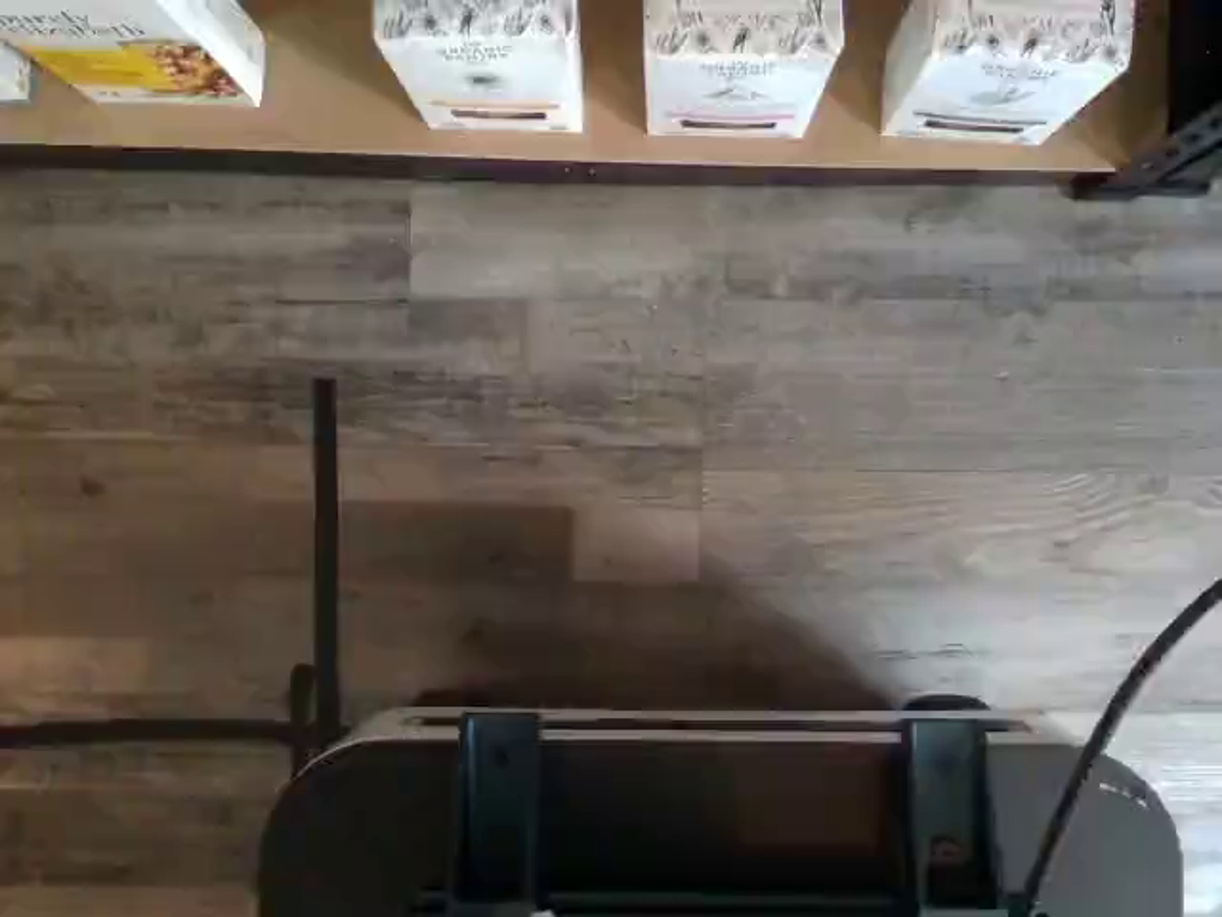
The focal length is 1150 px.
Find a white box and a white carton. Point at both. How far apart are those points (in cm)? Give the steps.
White box: at (999, 71), depth ≈ 73.0 cm
White carton: at (736, 67), depth ≈ 72.7 cm
Offset in the image plane ≈ 16.6 cm
Depth offset = 73.0 - 72.7 = 0.3 cm
Straight-line distance = √(offset in the image plane² + depth offset²) = √(16.6² + 0.3²) = 16.6 cm
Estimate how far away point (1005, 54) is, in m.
0.70
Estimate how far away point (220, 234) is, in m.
0.97
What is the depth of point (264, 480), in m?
0.97
